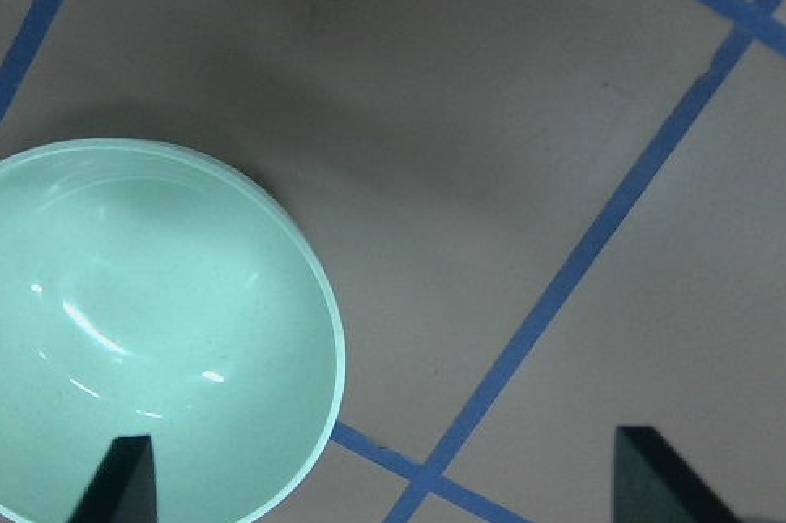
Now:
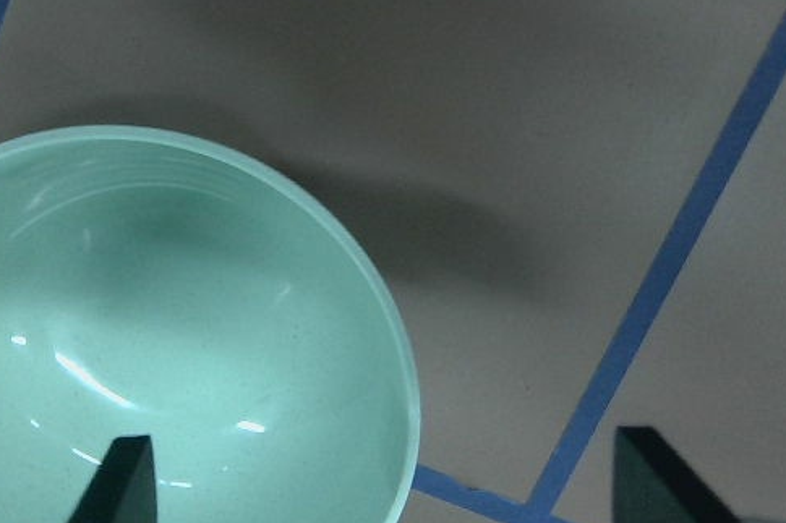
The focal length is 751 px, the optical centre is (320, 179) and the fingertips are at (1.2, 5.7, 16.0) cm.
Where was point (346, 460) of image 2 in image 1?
[281, 412]
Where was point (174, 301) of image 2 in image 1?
[161, 270]
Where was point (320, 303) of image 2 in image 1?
[278, 288]
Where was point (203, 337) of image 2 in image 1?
[181, 302]
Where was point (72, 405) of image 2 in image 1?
[69, 343]
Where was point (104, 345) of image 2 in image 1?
[100, 298]
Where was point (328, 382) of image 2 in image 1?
[276, 350]
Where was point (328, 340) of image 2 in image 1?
[281, 317]
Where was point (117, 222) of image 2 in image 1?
[125, 202]
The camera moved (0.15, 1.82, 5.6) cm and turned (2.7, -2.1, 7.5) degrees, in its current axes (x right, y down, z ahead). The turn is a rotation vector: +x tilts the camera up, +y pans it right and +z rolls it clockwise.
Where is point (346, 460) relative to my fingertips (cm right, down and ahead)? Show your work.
Same point in image 1: (281, 412)
Lens distortion: small
Corrected for the turn = (281, 412) rotated by (-2.7, 2.1, -7.5) degrees = (342, 453)
Disparity in y = 453 − 460 = -7 px, too small to triangulate
Depth by eye ≈ 21.8 cm
Right of the camera = (x − centre x) × depth / focal length = (346 − 320) × 21.8 / 751 = 0.8 cm
Down from the camera = (y − centre y) × depth / focal length = (460 − 179) × 21.8 / 751 = 8.2 cm
Offset = (right, down, depth) − fingertips = (0.8, 8.2, 21.8) − (1.2, 5.7, 16.0) = (-0.4, 2.5, 5.8) cm
Between the fingers? no
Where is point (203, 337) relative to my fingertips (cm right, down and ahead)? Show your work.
Same point in image 1: (181, 302)
Lens distortion: small
Corrected for the turn = (181, 302) rotated by (-2.7, 2.1, -7.5) degrees = (228, 353)
Disparity in x = 228 − 203 = 25 px
Pixels from centre = 228 − 320 = -92 px
Depth = (focal length × move right − pixels from centre × move ahead) / disparity = (751 × 0.15 − (-92) × 5.6) / 25 = (112.65 − (-515.2)) / 25 = 627.85 / 25 = 25.1 cm
Right of the camera = (x − centre x) × depth / focal length = (203 − 320) × 25.1 / 751 = -3.9 cm
Down from the camera = (y − centre y) × depth / focal length = (337 − 179) × 25.1 / 751 = 5.3 cm
Offset = (right, down, depth) − fingertips = (-3.9, 5.3, 25.1) − (1.2, 5.7, 16.0) = (-5.1, -0.4, 9.1) cm
Between the fingers? no
